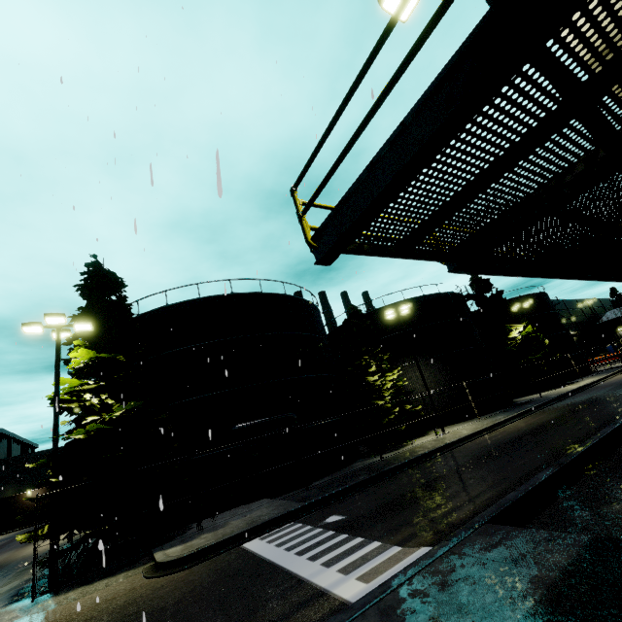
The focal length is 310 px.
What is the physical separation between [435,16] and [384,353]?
29535mm

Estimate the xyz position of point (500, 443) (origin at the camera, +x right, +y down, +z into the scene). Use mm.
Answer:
(9022, 6332, 14844)

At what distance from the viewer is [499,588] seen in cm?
429

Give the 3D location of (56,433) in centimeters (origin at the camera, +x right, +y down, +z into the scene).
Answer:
(-1024, 495, 1253)

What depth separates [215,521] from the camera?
45.3 ft

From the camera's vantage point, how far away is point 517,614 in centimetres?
374

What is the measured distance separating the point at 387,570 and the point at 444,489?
199 inches

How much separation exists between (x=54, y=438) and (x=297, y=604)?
12.0 m

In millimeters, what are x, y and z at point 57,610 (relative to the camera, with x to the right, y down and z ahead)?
(-7307, 8654, 8977)

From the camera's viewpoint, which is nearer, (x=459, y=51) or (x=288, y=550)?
(x=459, y=51)

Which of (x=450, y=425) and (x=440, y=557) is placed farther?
(x=450, y=425)

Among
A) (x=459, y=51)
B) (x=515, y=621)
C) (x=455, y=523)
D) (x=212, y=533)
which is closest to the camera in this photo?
(x=459, y=51)

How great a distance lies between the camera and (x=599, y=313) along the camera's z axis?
262ft

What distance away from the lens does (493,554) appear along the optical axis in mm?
5160

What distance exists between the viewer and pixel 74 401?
13.8 metres

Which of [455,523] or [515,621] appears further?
[455,523]

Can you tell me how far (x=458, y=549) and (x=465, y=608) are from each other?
1.72 metres

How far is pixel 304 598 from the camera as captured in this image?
5977 millimetres

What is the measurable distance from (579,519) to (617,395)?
61.5ft

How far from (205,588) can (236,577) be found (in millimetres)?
767

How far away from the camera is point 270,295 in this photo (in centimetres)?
2197

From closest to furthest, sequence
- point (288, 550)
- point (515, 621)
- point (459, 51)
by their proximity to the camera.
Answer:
point (459, 51)
point (515, 621)
point (288, 550)

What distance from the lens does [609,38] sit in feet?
8.69
